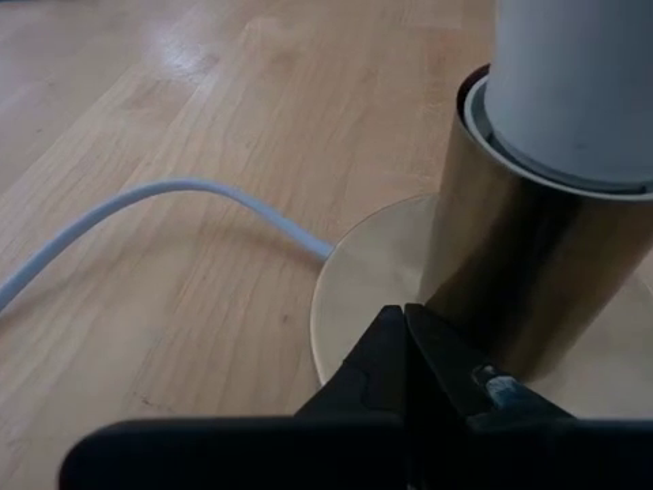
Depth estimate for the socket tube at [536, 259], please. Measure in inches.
3.2
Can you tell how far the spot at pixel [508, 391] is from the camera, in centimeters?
6.3
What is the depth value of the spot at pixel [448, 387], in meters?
0.066
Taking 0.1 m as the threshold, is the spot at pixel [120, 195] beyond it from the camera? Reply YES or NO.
YES.
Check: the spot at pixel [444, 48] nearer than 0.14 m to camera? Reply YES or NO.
NO.
